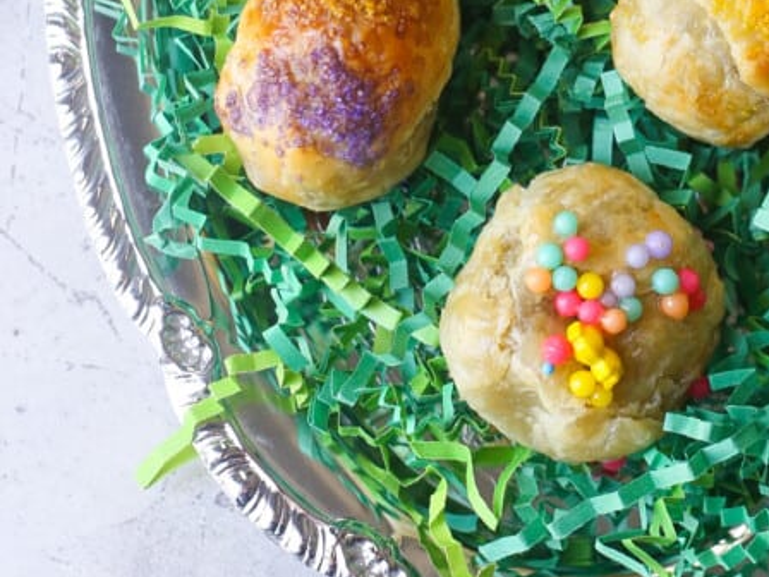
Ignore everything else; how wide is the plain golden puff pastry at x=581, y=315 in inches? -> That'd be about 2.5 in.
